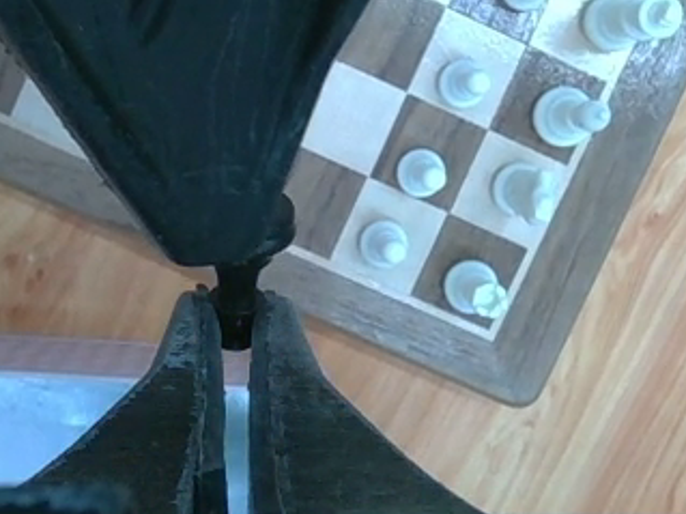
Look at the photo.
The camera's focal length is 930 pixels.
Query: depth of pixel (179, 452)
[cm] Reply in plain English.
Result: Relative to the camera, pixel (179, 452) sits at a depth of 8.4 centimetres.
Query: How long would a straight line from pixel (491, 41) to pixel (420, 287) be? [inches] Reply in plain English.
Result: Taking depth into account, pixel (491, 41) and pixel (420, 287) are 3.3 inches apart.
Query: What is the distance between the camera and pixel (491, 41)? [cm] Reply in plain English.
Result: The range from the camera to pixel (491, 41) is 31.0 centimetres.
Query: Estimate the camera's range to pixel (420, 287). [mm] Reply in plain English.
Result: Pixel (420, 287) has a depth from the camera of 319 millimetres.
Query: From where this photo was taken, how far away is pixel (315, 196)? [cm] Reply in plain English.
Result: Measured from the camera, pixel (315, 196) is 31.0 centimetres away.
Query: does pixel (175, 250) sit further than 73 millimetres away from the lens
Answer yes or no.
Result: Yes
